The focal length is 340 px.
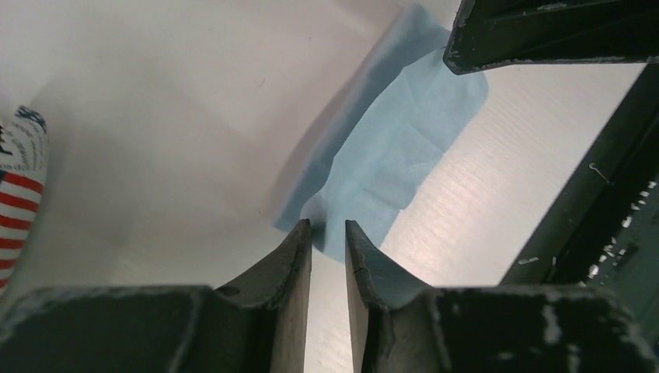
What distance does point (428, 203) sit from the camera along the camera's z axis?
184mm

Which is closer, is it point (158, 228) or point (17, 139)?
point (17, 139)

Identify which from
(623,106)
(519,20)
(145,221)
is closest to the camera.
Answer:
(519,20)

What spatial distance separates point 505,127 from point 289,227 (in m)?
0.131

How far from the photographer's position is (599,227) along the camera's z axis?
19.7cm

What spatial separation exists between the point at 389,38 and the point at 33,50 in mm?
182

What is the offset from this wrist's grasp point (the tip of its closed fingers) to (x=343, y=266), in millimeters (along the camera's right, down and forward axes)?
(8, 25, 32)

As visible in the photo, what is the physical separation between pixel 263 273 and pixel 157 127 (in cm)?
12.4

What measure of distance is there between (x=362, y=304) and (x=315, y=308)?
0.116 metres

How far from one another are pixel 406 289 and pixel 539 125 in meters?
0.162

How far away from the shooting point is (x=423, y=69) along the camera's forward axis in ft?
0.588

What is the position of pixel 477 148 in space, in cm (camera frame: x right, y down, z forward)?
(8.0, -2.2, 18.5)

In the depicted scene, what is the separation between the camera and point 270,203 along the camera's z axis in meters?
0.177

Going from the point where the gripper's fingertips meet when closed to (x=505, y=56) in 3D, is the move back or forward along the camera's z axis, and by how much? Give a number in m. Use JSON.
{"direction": "back", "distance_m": 0.019}

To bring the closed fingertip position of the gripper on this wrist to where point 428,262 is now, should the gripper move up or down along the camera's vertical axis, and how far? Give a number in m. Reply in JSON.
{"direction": "down", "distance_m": 0.023}

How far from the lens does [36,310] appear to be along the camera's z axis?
0.107 feet

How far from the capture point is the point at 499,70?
18.5 centimetres

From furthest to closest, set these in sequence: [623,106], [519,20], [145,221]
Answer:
[623,106], [145,221], [519,20]

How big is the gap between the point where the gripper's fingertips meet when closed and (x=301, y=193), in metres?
0.035

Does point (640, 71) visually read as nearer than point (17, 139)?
No

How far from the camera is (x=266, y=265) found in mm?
94

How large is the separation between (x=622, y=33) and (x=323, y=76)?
121 mm

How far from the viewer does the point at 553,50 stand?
11.7cm

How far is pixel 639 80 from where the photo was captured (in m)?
0.196

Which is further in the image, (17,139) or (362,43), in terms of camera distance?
(362,43)

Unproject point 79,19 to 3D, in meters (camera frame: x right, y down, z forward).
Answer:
(-0.128, -0.086, 0.168)

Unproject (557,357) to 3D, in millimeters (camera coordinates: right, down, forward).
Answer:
(20, 15, 30)
